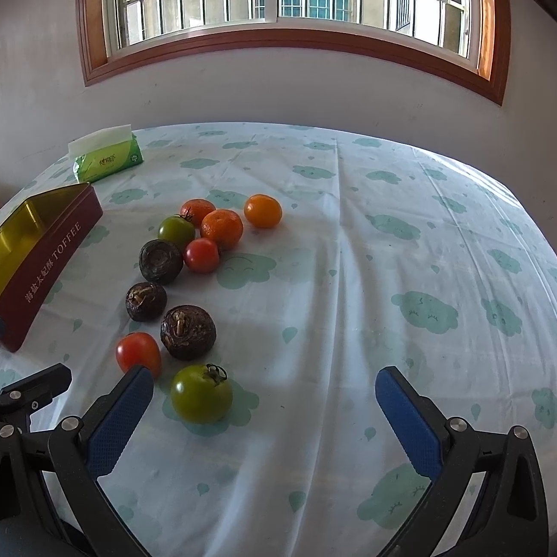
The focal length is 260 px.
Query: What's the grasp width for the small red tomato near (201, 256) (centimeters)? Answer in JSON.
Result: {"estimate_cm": 3.1}
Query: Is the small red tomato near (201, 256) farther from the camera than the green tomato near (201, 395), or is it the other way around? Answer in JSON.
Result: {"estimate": "small red tomato"}
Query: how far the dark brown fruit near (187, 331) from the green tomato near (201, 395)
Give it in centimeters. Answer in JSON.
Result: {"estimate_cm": 5.1}
